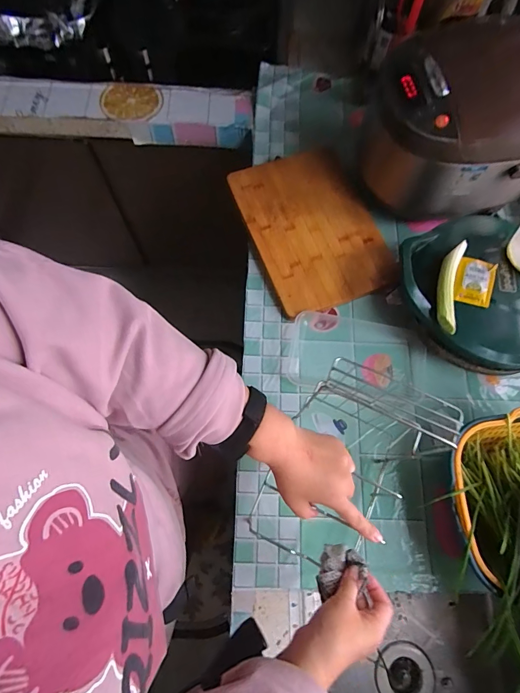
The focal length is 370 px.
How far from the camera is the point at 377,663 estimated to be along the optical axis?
0.659 meters

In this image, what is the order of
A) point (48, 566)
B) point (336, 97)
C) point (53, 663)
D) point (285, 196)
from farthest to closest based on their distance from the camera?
point (336, 97) → point (285, 196) → point (48, 566) → point (53, 663)

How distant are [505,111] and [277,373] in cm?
68.4

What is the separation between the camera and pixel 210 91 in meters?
0.933

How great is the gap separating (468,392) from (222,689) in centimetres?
56.1

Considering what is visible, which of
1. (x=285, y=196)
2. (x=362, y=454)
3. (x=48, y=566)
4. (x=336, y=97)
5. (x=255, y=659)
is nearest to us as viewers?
(x=48, y=566)

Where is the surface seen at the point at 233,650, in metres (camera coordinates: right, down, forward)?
(-0.026, 0.305, 0.349)

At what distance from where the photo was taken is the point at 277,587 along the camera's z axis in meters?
0.531

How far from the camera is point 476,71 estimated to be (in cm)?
73.0

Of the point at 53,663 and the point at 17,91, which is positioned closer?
the point at 53,663

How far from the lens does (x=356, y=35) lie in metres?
0.941

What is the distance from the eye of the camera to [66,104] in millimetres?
915

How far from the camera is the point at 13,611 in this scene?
0.567 ft

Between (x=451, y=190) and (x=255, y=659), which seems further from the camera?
(x=451, y=190)

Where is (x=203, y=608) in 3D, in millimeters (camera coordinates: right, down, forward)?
(-191, 889, 1190)

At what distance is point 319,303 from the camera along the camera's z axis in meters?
0.681

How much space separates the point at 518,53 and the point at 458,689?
1174 millimetres

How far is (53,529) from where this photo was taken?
0.632 feet

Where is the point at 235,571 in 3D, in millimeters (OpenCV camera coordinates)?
(-38, 344, 540)

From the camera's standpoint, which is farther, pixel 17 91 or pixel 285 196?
pixel 17 91

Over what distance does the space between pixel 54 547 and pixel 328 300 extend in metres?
0.580

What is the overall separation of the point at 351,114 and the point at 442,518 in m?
0.870

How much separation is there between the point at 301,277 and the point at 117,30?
805 millimetres
